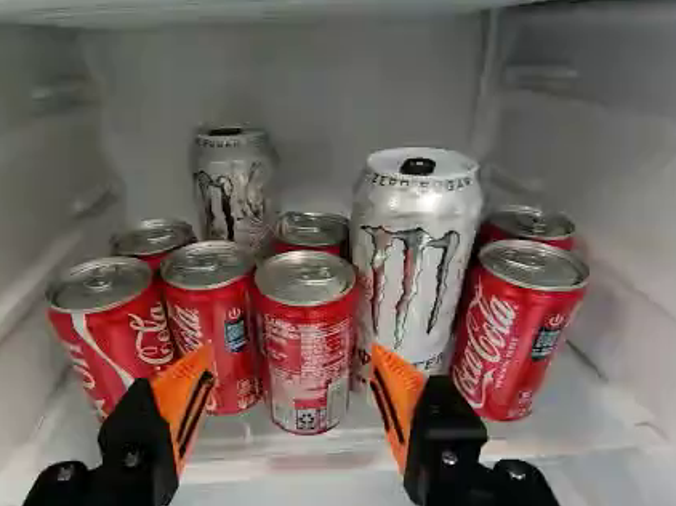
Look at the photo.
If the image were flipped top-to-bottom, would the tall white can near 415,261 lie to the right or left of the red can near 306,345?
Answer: Right.
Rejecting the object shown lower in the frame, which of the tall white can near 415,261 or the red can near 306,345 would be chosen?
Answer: The tall white can.
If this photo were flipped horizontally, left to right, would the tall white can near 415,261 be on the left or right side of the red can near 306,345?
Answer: Left.
